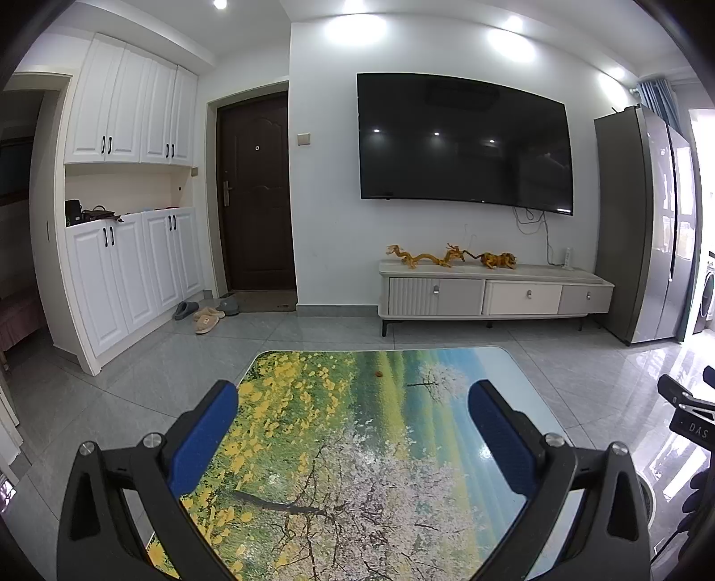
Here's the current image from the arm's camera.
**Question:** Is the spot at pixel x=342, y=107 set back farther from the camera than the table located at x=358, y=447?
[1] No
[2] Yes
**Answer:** [2]

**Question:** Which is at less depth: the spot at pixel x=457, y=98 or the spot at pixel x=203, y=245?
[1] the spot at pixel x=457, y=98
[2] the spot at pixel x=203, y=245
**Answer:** [1]

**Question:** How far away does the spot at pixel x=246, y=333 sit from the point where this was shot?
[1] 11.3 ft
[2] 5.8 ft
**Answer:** [2]

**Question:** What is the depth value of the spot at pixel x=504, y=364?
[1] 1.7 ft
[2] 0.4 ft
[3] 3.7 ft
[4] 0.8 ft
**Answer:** [1]

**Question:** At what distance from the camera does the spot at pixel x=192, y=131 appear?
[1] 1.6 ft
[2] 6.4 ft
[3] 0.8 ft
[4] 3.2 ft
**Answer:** [2]

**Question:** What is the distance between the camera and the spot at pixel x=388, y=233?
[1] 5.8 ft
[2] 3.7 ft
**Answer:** [1]

